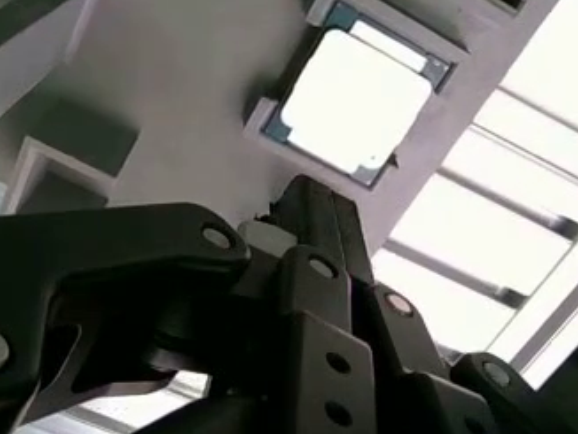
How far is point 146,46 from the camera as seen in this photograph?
0.844ft

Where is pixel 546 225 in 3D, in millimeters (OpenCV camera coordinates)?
(108, 4, 299)

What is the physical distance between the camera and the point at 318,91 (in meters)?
0.249

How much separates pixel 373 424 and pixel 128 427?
299 millimetres

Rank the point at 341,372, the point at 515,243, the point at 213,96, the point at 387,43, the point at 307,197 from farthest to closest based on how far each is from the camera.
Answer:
1. the point at 515,243
2. the point at 213,96
3. the point at 387,43
4. the point at 307,197
5. the point at 341,372

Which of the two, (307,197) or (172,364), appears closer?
(172,364)

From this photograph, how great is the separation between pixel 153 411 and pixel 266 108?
0.181m

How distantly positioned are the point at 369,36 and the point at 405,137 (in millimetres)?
46

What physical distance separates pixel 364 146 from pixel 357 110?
14mm

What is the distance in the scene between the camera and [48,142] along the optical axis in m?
0.238

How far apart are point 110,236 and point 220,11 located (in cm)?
16.5

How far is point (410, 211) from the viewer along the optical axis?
0.294 m

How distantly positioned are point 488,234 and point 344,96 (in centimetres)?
9.6

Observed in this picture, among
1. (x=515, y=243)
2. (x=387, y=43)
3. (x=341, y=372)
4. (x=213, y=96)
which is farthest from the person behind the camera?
(x=515, y=243)

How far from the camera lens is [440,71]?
24.8cm

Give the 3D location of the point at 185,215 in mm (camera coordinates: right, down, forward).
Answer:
(-18, 0, 118)

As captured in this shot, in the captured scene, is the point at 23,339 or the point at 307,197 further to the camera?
the point at 307,197

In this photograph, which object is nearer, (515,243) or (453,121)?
(453,121)

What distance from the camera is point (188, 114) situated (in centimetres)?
26.9

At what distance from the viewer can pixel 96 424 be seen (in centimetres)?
35.7

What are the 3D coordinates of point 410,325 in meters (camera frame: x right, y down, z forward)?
(0.022, 0.020, 0.127)

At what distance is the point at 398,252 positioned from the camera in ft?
0.998

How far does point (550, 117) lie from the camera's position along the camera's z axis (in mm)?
275
